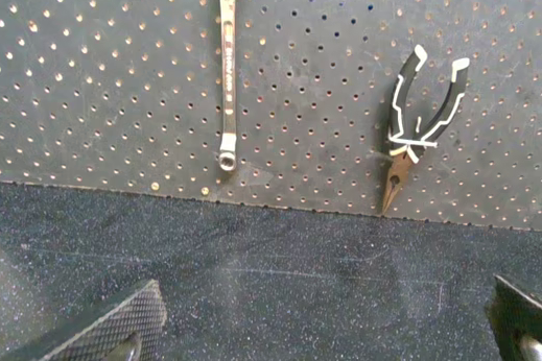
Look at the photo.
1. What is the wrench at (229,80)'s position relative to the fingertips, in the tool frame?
0.097 m to the left, 0.012 m up and 0.238 m forward
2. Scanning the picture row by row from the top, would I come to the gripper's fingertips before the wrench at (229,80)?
no
